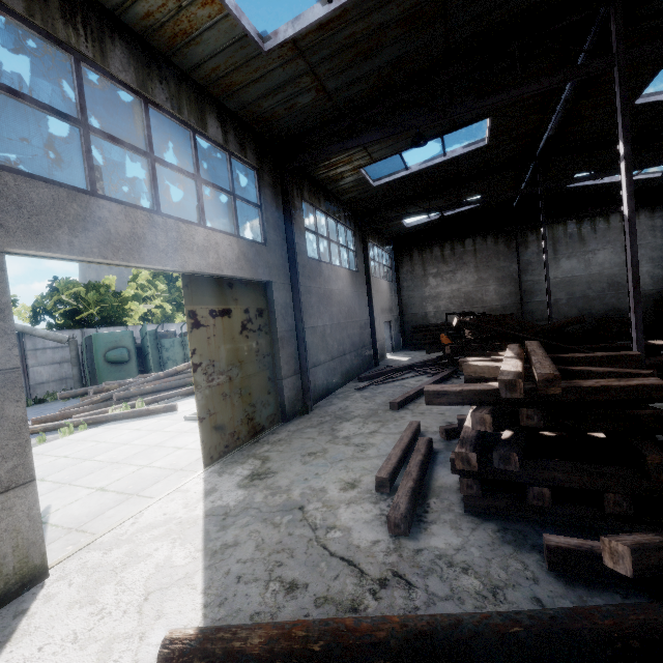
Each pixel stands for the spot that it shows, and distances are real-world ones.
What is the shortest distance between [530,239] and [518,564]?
22492mm

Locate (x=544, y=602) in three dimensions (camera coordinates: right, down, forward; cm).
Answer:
(190, 242, 296)

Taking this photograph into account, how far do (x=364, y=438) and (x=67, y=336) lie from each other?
740 inches

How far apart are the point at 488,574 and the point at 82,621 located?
405 cm

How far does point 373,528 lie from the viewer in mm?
4219

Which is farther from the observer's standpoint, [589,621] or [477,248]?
[477,248]

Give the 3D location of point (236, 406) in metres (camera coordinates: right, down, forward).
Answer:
(-2.16, 1.71, 7.57)

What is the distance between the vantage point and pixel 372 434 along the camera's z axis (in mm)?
7535

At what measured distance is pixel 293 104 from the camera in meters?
8.13

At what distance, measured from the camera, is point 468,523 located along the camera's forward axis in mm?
4129

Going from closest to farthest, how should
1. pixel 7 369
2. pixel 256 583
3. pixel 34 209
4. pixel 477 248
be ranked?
pixel 256 583 < pixel 7 369 < pixel 34 209 < pixel 477 248

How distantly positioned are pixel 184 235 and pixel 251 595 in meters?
5.70

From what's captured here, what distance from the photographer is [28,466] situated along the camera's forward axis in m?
3.84

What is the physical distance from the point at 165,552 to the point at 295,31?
8744mm

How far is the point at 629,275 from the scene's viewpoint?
22.8 feet

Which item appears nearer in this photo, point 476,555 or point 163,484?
point 476,555

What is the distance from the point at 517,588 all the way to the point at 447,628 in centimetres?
112

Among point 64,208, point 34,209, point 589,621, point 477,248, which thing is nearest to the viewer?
point 589,621

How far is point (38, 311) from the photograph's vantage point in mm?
22188

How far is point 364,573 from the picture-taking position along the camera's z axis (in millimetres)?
3506

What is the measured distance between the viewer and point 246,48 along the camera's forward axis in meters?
6.37

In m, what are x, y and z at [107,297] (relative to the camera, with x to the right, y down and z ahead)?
(-15.58, -2.34, 23.03)

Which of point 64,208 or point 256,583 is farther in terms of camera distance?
point 64,208
